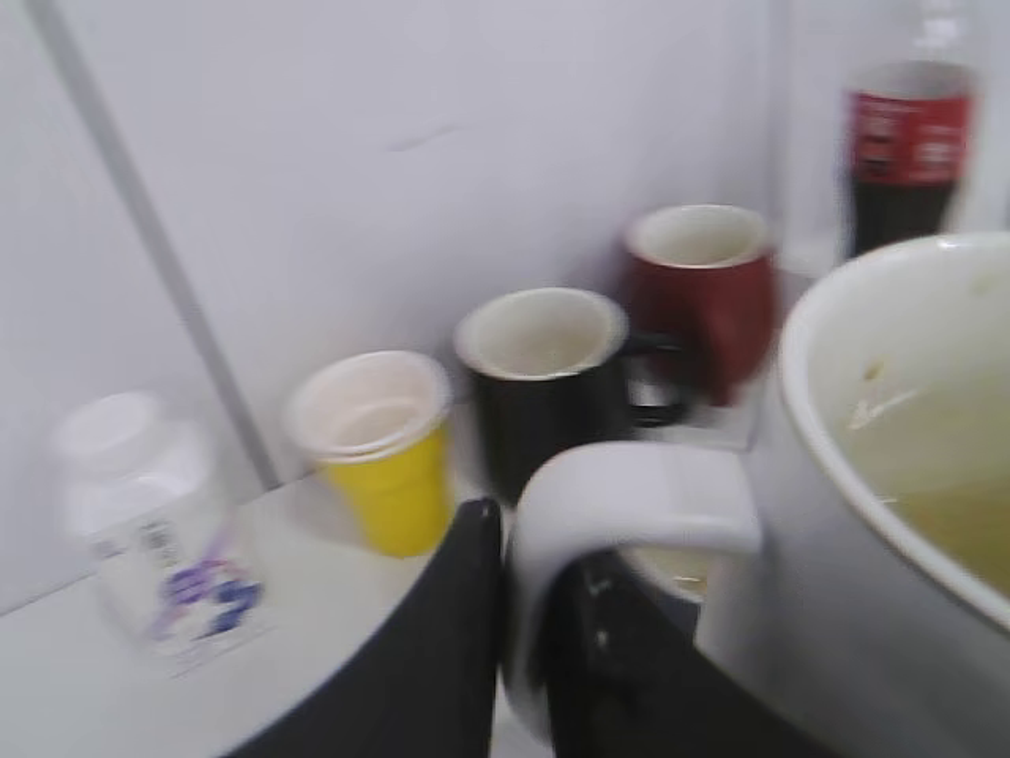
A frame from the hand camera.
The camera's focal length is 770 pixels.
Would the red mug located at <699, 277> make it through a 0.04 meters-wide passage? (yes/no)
No
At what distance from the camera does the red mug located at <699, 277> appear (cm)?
41.5 centimeters
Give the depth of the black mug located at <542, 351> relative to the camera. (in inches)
16.3 inches
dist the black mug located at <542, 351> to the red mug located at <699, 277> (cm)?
9.3 centimeters
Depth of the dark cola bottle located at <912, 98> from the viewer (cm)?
38.6 centimeters
